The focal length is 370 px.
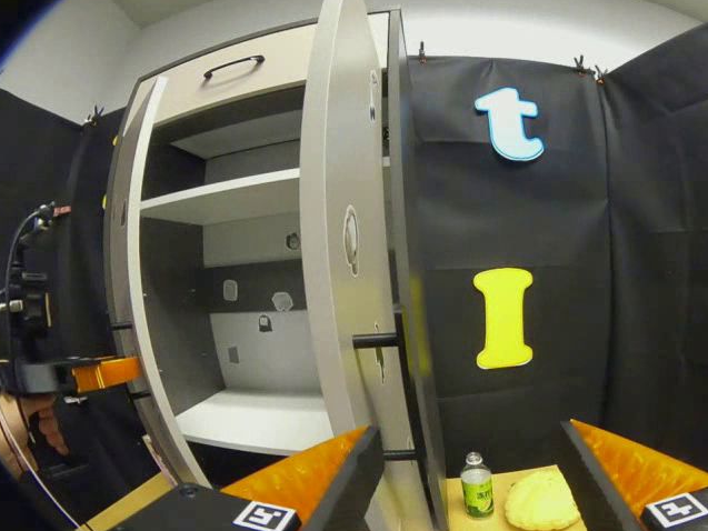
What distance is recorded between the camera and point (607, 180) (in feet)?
2.921

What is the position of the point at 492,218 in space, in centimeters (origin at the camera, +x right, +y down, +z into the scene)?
(38.3, -15.3, 93.1)

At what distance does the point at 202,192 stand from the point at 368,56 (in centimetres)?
33.4

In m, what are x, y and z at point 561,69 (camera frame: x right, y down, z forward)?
(0.669, -0.817, 0.929)

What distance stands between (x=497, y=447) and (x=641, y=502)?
1.099 m

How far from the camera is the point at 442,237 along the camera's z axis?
0.947 meters

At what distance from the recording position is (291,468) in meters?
0.112

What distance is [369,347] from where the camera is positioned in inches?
8.48

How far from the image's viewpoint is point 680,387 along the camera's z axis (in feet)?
1.899

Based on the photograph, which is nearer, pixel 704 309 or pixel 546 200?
pixel 704 309

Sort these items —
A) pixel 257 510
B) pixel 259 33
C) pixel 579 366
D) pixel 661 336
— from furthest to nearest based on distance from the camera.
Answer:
1. pixel 579 366
2. pixel 661 336
3. pixel 259 33
4. pixel 257 510

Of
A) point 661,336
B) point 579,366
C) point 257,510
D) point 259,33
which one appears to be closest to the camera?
point 257,510

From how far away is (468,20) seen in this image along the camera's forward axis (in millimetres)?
990

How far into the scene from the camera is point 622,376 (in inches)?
31.57

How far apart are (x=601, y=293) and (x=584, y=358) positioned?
23.9cm

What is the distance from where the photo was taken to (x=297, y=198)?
0.626m

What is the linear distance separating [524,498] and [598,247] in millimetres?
833

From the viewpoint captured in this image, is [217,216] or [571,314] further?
[571,314]

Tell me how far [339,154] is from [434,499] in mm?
537

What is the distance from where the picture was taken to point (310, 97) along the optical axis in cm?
19.7

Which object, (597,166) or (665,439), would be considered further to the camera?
(597,166)

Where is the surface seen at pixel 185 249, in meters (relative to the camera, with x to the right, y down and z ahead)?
(-0.396, -0.041, 0.760)

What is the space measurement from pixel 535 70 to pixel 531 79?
5.7cm
